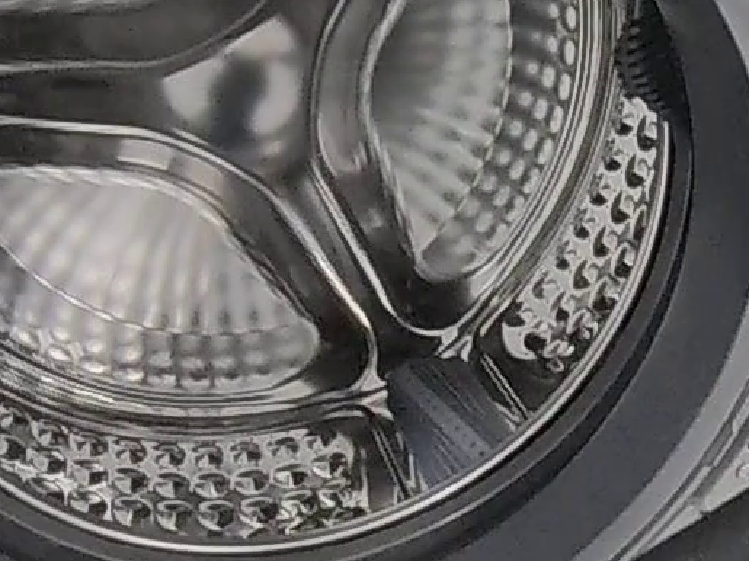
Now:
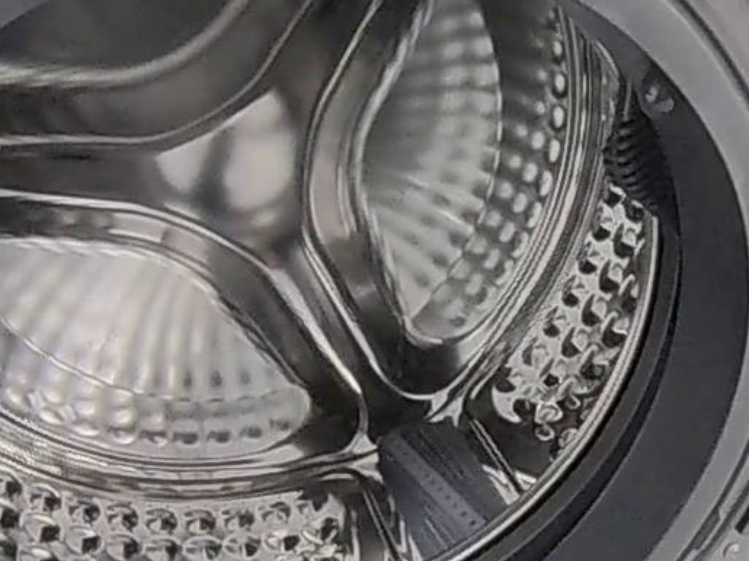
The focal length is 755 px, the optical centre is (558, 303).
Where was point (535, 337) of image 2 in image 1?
[546, 271]
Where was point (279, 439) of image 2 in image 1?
[288, 376]
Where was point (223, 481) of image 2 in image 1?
[230, 417]
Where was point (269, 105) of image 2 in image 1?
[276, 33]
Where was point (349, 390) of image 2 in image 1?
[358, 323]
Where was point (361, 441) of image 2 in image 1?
[370, 376]
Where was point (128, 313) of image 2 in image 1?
[136, 250]
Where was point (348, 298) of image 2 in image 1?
[357, 231]
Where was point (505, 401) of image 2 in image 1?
[516, 337]
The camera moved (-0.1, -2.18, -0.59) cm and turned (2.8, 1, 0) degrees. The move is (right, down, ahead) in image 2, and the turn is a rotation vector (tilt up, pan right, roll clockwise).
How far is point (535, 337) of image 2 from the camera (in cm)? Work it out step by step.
Same point in image 1: (546, 271)
Lens distortion: small
Corrected for the turn = (546, 271) rotated by (-2.8, -1, 0) degrees = (533, 308)
Disparity in y = 308 - 337 = -29 px
Pixels from centre = 308 - 303 = 5 px
Depth = (focal length × move down - pixels from centre × move ahead) / disparity = (755 × (-2.18) - 5 × (-0.59)) / (-29) = (-1645.9 - (-2.95)) / (-29) = -1642.95 / (-29) = 56.7 cm
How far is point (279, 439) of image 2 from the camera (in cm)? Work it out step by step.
Same point in image 1: (288, 376)
Lens distortion: too large to triangulate
Depth ≈ 52.8 cm
